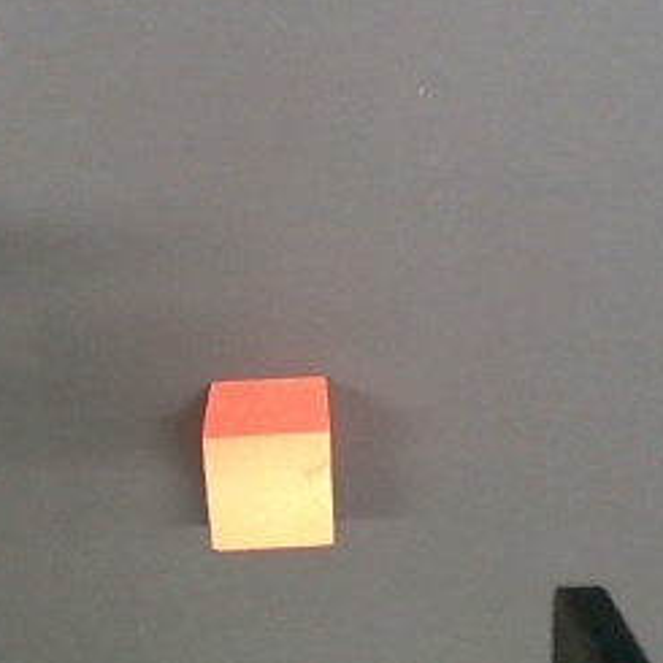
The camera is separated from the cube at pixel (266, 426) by 50.8cm.
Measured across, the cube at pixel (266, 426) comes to 6.1cm.
